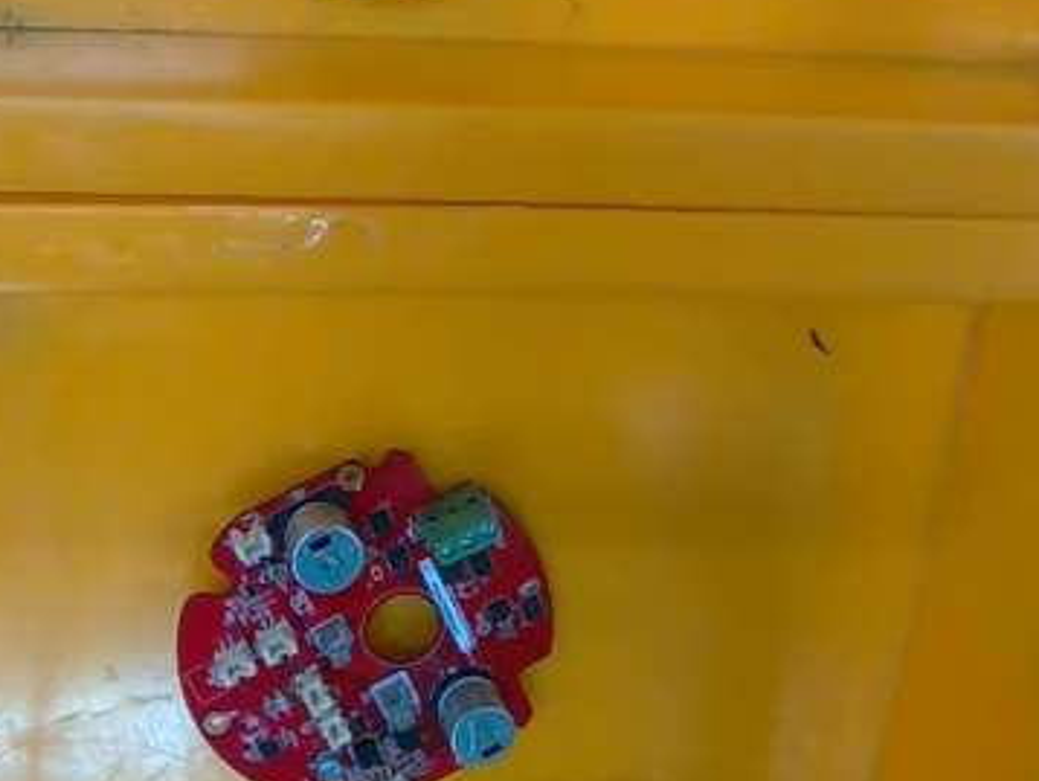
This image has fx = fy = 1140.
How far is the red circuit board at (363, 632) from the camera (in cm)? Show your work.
Physical span ≈ 9.1 cm
Endpoints: (210, 740), (517, 525)
Span in pixels = √((517 - 210)² + (740 - 525)²) = 375 px
Distance from the camera = focal length · physical span / span in pixels = 1140 · 9.1 / 375 = 27.7 cm
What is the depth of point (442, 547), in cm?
26.0
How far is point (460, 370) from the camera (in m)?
0.26
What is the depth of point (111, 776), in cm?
29.6
